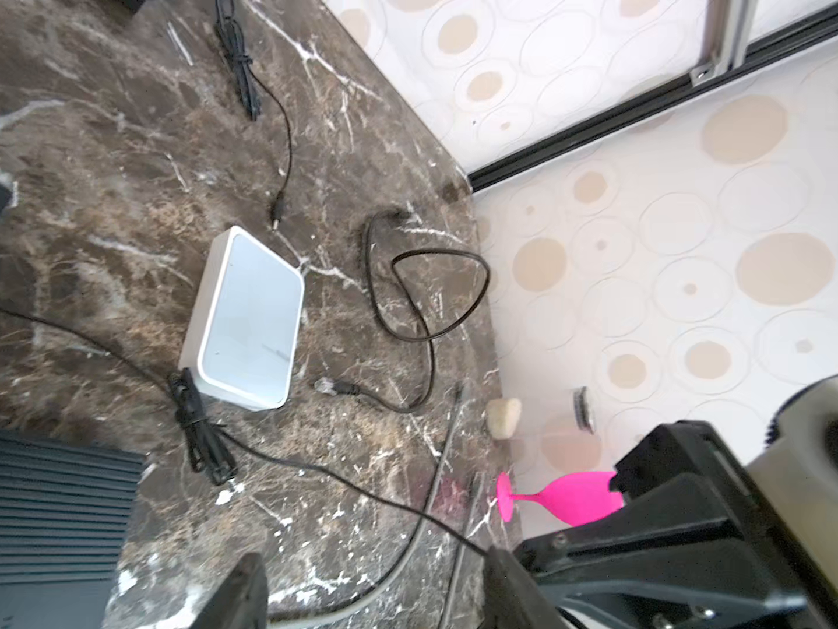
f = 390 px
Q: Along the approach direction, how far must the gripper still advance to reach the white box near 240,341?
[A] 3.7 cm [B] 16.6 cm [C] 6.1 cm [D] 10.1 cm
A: [B]
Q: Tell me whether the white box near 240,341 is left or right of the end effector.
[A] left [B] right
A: [A]
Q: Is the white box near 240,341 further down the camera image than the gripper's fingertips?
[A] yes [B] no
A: [B]
